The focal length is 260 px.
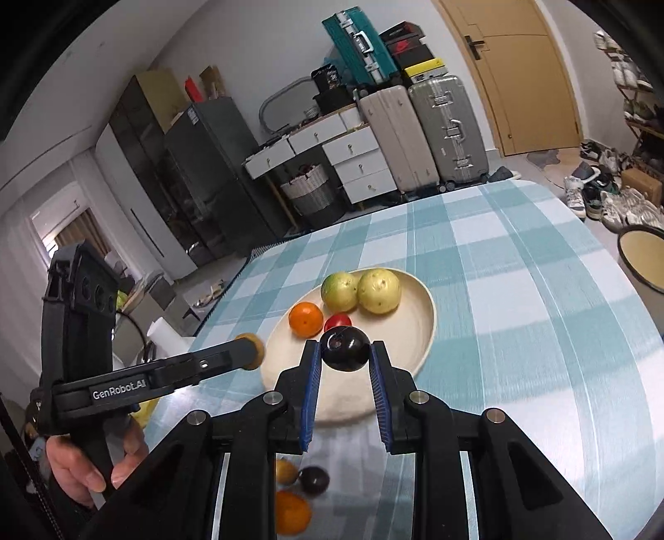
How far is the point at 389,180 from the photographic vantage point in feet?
5.970

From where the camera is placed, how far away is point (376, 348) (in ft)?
0.369

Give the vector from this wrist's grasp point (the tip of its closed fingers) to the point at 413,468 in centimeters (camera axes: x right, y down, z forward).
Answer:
(5.0, 9.4, 1.6)

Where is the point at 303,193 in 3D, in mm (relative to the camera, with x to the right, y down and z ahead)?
(-331, -772, 1981)

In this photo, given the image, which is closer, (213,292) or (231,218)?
(213,292)

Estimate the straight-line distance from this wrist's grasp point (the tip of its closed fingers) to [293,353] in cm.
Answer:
18.1

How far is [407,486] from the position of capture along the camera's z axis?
13.6 cm

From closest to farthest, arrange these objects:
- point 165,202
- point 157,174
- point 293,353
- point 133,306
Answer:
point 293,353, point 133,306, point 157,174, point 165,202

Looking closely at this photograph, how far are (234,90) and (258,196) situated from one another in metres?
1.272

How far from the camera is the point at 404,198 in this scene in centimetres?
189.4

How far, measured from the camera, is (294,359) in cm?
28.5

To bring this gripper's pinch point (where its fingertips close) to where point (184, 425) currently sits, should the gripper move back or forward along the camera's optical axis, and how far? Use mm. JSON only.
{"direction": "back", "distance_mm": 71}

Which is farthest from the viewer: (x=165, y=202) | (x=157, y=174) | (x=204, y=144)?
(x=165, y=202)

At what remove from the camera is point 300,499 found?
0.139 m

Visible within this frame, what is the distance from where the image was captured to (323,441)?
193 mm

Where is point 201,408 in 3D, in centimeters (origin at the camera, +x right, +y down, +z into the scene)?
(-19.9, 16.8, 28.6)

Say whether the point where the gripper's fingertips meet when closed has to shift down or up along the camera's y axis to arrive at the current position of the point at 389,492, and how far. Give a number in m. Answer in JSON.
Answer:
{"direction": "down", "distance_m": 0.111}

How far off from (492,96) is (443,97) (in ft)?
3.086

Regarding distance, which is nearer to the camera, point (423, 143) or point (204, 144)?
point (423, 143)

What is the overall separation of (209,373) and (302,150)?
77.30 inches

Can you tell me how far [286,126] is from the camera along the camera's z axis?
78.92 inches

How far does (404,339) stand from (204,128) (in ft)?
7.709

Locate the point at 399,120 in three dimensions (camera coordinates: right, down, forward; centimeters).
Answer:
(38.8, -116.3, 147.5)

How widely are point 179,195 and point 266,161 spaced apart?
4.422ft

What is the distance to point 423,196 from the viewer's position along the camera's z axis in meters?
1.830

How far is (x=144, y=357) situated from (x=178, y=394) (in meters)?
0.655
